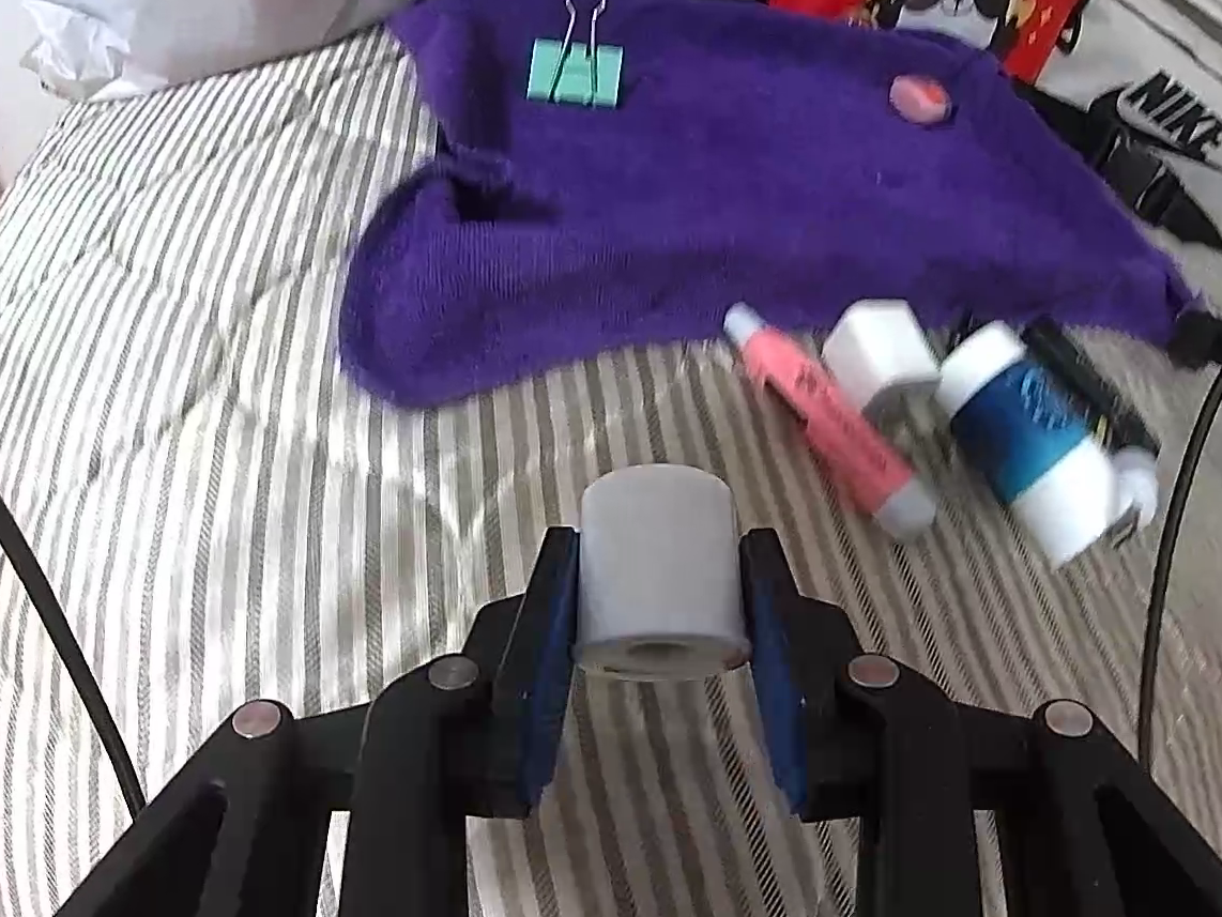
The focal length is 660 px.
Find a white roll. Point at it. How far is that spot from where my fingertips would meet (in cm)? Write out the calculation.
Where the fingertips would meet: at (658, 550), depth ≈ 13.1 cm
White roll: at (657, 580), depth ≈ 9.7 cm
Forward = object depth − fingertip depth = 9.7 − 13.1 = -3.4 cm
Right of the fingertips ≈ 0.0 cm
Down from the fingertips ≈ -0.4 cm
Total distance = √(forward² + right² + down²) = √((-3.4)² + 0.0² + (-0.4)²) = 3.4 cm
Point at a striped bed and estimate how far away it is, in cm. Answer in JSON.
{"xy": [189, 441], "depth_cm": 15.2}
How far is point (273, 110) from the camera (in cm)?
25.3
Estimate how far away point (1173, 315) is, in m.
0.258
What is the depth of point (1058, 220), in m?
0.309
